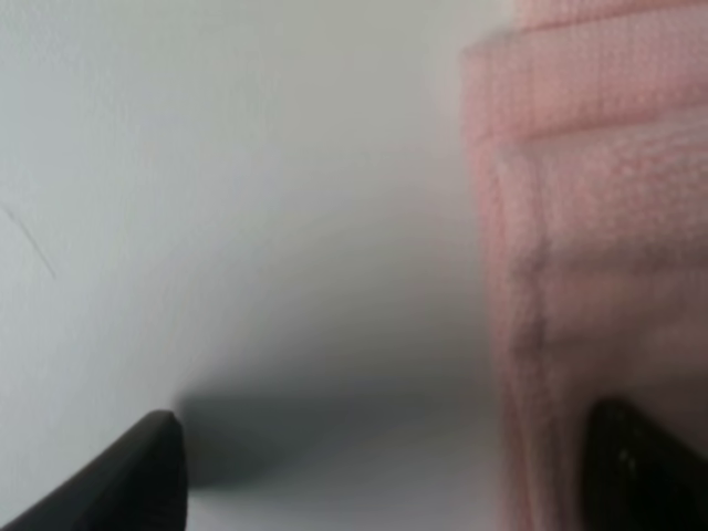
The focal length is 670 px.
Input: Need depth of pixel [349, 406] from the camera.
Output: That's 12.6 cm.
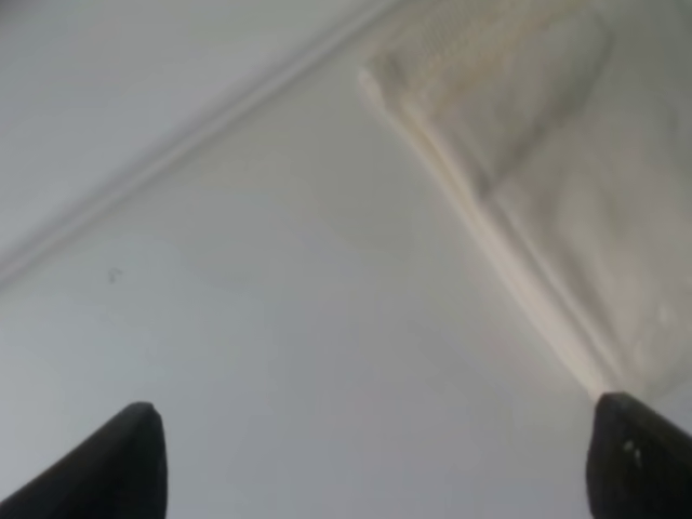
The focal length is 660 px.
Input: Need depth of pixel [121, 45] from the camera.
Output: That's 18.2 cm.
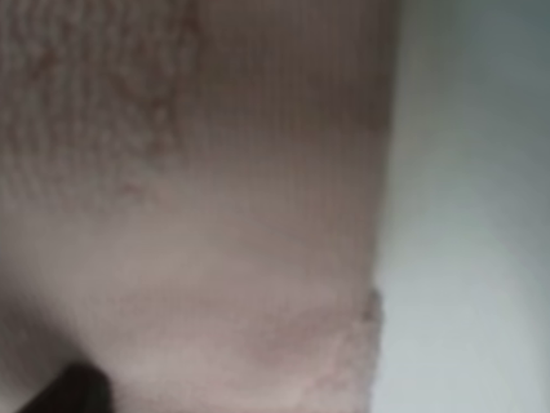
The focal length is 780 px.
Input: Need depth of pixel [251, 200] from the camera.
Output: That's 10.5 cm.
